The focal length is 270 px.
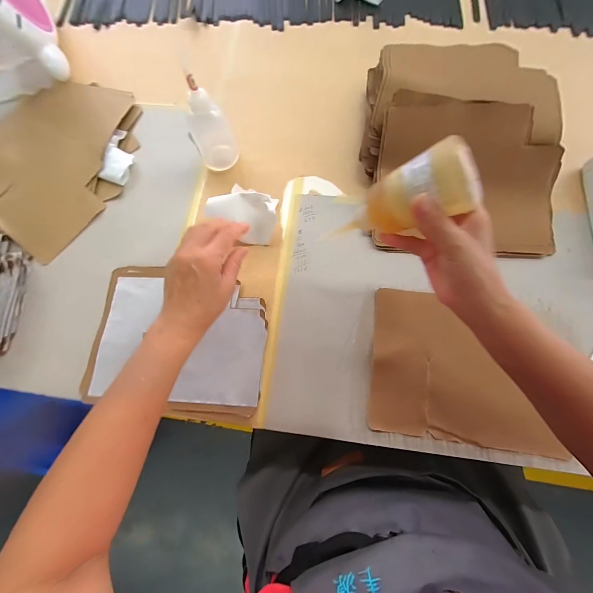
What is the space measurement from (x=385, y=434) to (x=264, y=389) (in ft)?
0.541

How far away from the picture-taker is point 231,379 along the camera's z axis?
0.360 m

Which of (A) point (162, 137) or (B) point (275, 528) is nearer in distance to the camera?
(B) point (275, 528)

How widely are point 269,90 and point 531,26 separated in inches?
19.79

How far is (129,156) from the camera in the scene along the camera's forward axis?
469 millimetres

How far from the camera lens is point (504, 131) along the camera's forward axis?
37.0 centimetres

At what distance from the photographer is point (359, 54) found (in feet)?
1.612

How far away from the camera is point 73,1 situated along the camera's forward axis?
0.567 metres

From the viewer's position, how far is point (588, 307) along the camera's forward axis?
347mm

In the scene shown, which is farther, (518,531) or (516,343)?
(518,531)

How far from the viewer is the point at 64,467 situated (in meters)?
0.217

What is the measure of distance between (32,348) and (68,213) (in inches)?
8.85

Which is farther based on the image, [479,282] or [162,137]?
[162,137]

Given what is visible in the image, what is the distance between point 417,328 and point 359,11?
0.632 metres

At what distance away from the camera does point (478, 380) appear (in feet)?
1.107

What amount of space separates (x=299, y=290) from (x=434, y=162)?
23.2 centimetres

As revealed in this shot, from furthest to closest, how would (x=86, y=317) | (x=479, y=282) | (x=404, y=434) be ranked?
(x=86, y=317) > (x=404, y=434) > (x=479, y=282)

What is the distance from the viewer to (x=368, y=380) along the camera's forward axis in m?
0.354

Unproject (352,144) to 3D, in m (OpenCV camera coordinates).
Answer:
(0.092, -0.251, 0.442)

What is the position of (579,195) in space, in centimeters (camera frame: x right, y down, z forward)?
(43.8, -15.7, 41.3)

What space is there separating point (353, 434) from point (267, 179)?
16.20 inches

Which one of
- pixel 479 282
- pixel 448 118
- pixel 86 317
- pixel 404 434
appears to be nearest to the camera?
pixel 479 282

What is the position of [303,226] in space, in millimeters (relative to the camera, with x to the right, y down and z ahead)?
(11, -112, 427)
